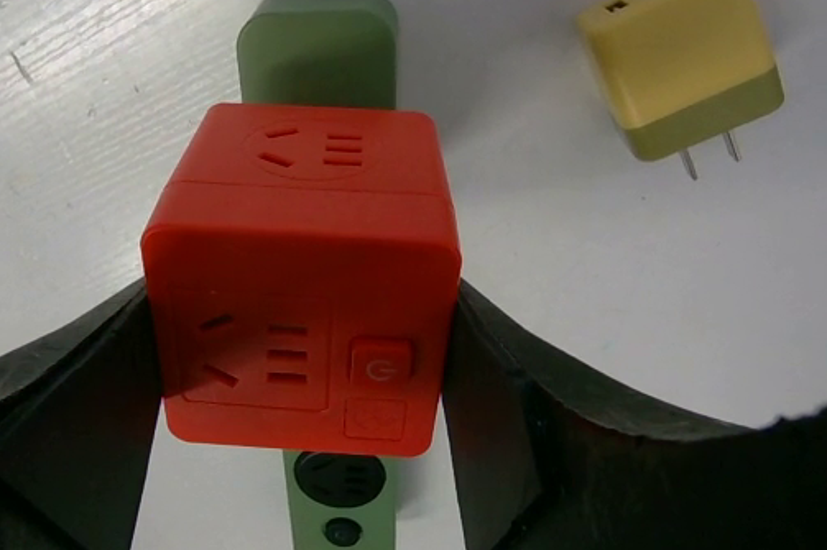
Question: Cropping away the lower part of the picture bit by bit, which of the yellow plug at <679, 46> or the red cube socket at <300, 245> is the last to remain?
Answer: The yellow plug

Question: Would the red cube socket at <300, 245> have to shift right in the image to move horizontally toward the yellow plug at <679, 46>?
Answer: Yes

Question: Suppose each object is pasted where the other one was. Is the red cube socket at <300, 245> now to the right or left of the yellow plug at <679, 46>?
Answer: Right

